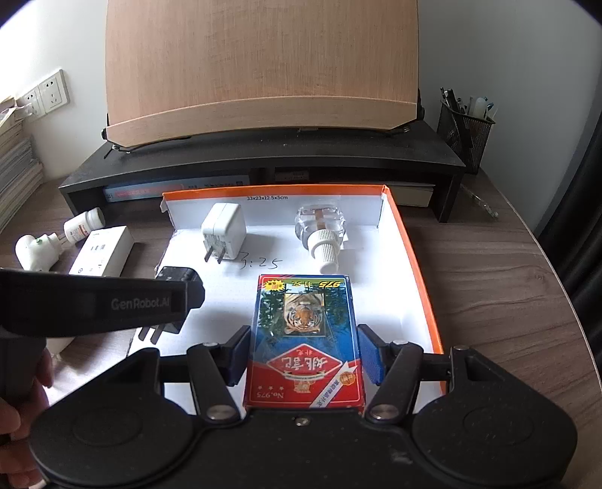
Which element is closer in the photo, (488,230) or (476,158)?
(488,230)

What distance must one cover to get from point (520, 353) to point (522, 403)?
197mm

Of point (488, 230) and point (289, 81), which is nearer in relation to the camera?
point (289, 81)

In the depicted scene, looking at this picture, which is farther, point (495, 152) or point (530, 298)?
point (495, 152)

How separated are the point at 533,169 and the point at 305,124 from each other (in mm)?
535

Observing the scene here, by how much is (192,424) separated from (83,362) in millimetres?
228

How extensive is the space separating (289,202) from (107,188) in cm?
28.9

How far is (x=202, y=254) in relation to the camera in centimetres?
26.7

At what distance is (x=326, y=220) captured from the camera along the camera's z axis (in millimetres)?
257

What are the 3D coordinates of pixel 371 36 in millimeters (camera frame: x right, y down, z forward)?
(75, -247, 224)

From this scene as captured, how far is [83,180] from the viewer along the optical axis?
25.9 centimetres

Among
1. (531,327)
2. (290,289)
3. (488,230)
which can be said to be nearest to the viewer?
(290,289)

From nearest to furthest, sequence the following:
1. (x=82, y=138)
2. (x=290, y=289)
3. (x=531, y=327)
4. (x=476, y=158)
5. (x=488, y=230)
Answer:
(x=290, y=289), (x=531, y=327), (x=488, y=230), (x=476, y=158), (x=82, y=138)

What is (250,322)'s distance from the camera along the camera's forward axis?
0.708 feet

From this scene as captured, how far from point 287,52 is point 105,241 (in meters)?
0.287

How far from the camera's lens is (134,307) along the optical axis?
0.089 meters

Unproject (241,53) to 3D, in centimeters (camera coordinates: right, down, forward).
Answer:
(-6.7, -23.2, 24.0)

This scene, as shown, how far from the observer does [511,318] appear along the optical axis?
0.678ft

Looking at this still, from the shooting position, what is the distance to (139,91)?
25.7cm

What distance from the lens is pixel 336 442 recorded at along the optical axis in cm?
4.8

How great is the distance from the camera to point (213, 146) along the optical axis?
274 mm

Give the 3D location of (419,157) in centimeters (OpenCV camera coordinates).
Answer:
(11.8, -10.6, 24.9)

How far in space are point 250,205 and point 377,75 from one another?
202mm
